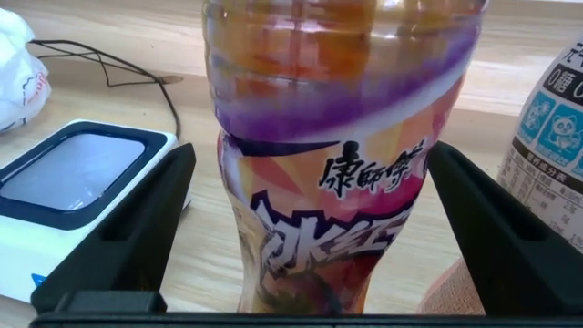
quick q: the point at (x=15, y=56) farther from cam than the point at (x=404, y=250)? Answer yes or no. yes
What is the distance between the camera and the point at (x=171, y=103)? 43.8 centimetres
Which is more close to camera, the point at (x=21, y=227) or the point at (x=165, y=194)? the point at (x=165, y=194)
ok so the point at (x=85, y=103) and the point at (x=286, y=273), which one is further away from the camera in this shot the point at (x=85, y=103)
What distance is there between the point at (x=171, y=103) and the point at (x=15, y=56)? 17.7 centimetres
